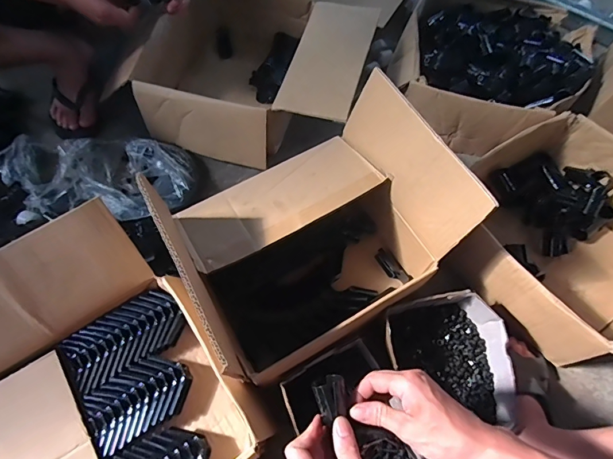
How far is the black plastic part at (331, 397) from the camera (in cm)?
42.1
